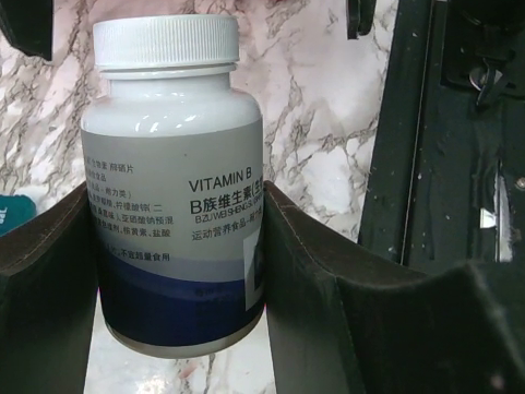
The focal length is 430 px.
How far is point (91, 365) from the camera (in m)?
0.289
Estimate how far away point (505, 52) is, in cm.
38.8
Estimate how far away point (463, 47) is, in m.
0.397
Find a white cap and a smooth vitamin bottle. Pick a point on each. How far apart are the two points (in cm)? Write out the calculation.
White cap: at (163, 42), depth ≈ 9.7 cm
Smooth vitamin bottle: at (172, 147), depth ≈ 9.7 cm
Gap in the image plane ≈ 2.4 cm
Depth gap = 9.7 − 9.7 = 0.0 cm
Total distance = √(gap in the image plane² + depth gap²) = √(2.4² + 0.0²) = 2.4 cm
